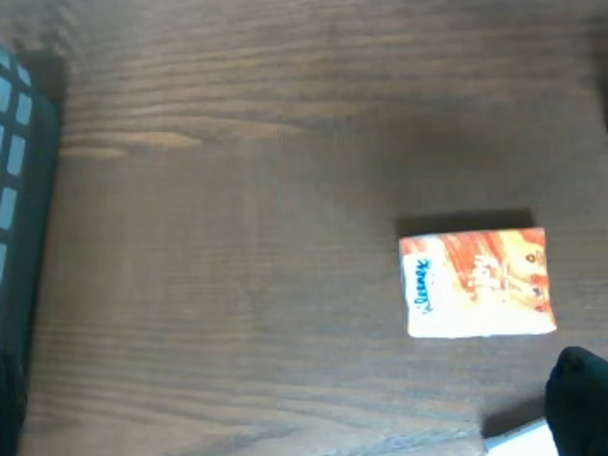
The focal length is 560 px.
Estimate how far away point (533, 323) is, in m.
0.270
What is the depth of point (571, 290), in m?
0.294
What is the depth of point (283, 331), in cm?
33.3
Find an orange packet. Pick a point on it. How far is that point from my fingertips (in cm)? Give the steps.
Where the fingertips would meet: at (276, 378), depth ≈ 9.5 cm
Orange packet: at (476, 285), depth ≈ 28.0 cm
Ahead = object depth − fingertip depth = 28.0 − 9.5 = 18.5 cm
Right of the fingertips ≈ 9.9 cm
Down from the fingertips ≈ 1.9 cm
Straight-line distance = √(ahead² + right² + down²) = √(18.5² + 9.9² + 1.9²) = 21.1 cm
